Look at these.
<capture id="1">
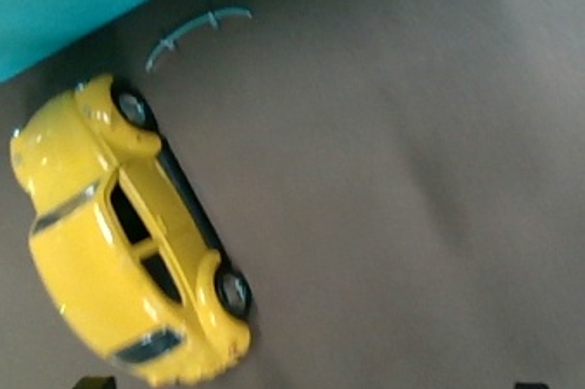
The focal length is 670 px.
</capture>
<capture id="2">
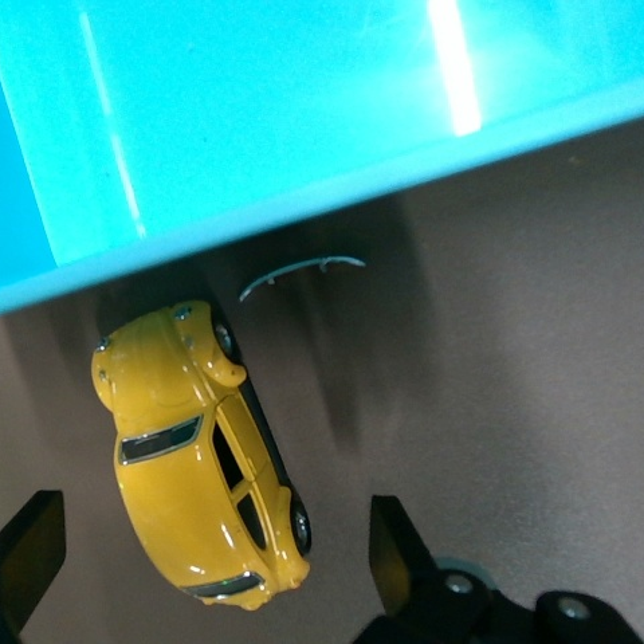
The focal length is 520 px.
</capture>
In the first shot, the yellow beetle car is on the left.
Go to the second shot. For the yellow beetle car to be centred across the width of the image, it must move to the right.
